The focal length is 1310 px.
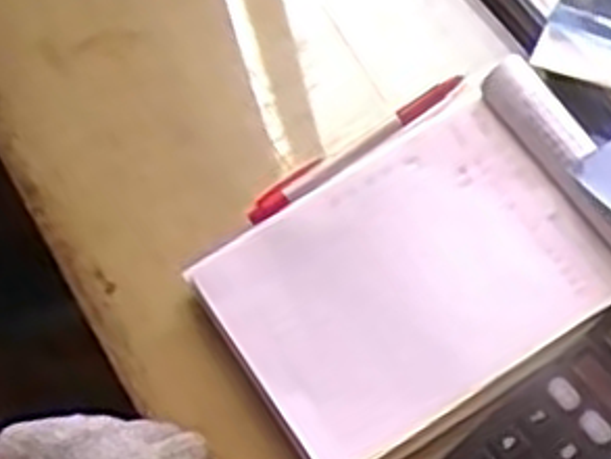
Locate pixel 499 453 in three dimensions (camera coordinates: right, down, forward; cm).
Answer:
(8.5, 9.9, 57.3)

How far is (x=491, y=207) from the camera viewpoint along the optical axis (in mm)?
645

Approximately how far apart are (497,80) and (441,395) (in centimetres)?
16.9

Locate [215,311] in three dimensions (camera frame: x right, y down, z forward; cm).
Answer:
(-4.3, 4.0, 63.4)

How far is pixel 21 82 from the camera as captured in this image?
67.7 centimetres

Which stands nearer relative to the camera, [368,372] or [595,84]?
[368,372]

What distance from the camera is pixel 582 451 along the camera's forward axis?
566 mm

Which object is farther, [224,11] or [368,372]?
[224,11]

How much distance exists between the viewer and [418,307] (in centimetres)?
61.8

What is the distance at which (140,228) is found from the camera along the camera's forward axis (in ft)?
2.212

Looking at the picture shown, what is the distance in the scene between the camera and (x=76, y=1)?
712 mm

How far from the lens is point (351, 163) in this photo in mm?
660

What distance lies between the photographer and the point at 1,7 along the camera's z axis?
72.0 centimetres

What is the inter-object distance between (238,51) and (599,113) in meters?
0.189

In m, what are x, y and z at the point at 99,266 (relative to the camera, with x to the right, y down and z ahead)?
(-0.101, 0.018, 0.659)

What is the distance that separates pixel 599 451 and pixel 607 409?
19mm

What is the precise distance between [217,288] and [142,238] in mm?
57

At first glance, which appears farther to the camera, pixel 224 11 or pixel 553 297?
pixel 224 11

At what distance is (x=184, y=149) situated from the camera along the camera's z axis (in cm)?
69.2

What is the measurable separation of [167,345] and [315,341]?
0.081 meters

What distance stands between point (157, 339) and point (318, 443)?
0.107 meters
